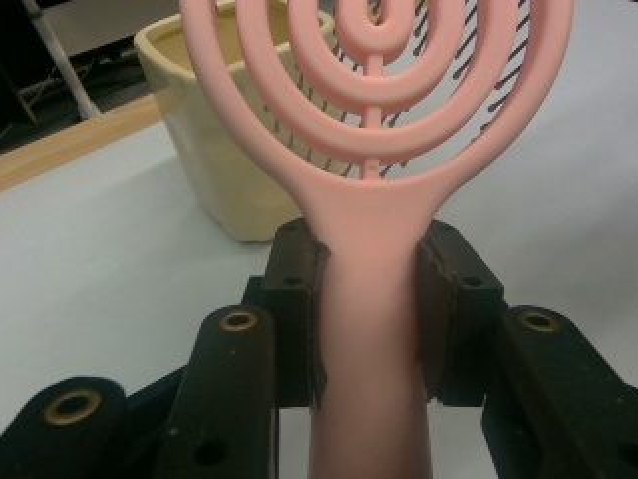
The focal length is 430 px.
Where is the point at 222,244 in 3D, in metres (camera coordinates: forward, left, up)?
(0.268, 0.060, -0.003)

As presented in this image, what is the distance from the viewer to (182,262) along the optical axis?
26.1cm

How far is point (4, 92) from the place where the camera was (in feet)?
4.46

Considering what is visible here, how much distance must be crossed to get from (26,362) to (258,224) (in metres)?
0.14

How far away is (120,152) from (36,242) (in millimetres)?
98

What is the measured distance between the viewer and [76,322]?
0.784ft

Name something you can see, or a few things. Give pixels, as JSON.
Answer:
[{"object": "pink handle", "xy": [369, 330]}]

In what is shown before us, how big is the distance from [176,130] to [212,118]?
0.138ft

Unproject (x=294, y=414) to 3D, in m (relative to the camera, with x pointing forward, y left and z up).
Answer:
(0.196, 0.011, -0.079)

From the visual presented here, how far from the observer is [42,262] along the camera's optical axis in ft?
0.90

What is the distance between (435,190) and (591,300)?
0.608 ft

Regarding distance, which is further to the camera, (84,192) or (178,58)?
(84,192)

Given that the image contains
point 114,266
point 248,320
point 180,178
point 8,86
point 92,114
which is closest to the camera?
point 248,320

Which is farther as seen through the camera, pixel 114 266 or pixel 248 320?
pixel 114 266

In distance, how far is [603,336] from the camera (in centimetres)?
20.3

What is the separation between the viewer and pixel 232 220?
0.811 feet

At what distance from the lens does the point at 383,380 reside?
0.09 metres

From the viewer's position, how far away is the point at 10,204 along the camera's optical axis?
316mm
